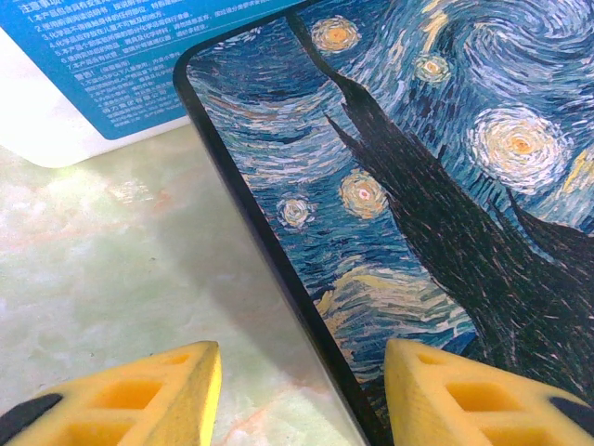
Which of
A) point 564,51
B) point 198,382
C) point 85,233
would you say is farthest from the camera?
point 85,233

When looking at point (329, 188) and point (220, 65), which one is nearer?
point (329, 188)

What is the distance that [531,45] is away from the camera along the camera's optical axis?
0.420ft

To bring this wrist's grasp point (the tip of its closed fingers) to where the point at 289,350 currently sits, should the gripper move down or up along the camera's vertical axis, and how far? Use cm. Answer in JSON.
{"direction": "down", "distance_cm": 3.1}

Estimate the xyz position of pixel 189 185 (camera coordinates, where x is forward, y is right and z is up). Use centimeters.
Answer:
(20.4, -6.0, 2.1)

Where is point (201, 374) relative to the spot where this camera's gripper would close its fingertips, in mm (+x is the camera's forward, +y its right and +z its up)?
(-17, -22, -3)

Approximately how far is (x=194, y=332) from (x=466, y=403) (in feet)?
0.445

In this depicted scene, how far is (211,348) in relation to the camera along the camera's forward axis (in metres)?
0.085

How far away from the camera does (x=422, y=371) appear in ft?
0.238

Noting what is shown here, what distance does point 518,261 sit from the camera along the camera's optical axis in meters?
0.094

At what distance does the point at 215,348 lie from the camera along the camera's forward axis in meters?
0.089

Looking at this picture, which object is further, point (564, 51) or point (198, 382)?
point (564, 51)

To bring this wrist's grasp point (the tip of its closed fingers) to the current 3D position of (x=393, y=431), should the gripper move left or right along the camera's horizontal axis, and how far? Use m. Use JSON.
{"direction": "right", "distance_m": 0.022}

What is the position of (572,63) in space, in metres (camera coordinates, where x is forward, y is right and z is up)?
(0.125, 0.095, 0.055)

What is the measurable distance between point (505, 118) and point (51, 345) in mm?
215

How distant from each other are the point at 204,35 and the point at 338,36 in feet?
0.180

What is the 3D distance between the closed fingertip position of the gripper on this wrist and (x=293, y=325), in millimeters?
86

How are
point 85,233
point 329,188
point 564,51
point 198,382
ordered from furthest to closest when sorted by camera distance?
point 85,233
point 564,51
point 329,188
point 198,382

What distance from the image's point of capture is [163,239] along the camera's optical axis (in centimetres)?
19.3

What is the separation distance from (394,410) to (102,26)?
0.153m

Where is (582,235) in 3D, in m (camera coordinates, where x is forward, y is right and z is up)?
(0.095, 0.075, -0.003)

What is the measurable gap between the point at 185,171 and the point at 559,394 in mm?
190

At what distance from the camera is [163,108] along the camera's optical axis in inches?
7.09

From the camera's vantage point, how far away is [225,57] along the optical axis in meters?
0.131

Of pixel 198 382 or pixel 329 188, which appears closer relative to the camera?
pixel 198 382

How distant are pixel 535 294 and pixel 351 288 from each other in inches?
1.81

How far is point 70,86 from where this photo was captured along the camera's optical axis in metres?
0.146
